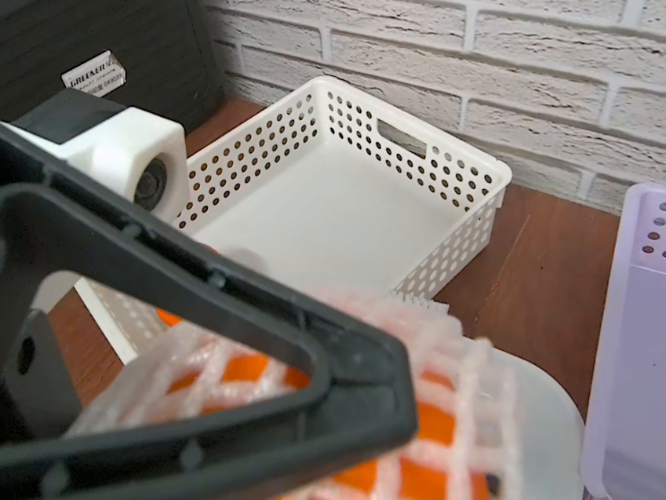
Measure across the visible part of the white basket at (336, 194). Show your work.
True size ≈ 27.1 cm
Edge pixels: (222, 137), (469, 261)
Apparent size = √((469 - 222)² + (261 - 137)²) = 276 px
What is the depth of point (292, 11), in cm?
63.8
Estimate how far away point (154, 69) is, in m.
0.628
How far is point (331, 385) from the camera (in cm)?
8.0
